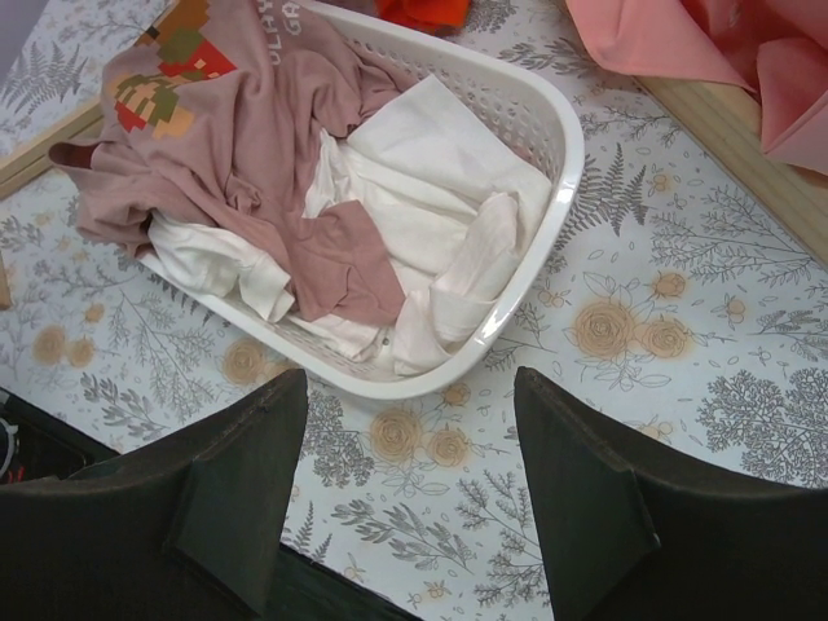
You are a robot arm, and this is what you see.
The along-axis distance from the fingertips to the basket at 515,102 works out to 26.1 centimetres.
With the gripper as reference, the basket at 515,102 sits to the right.
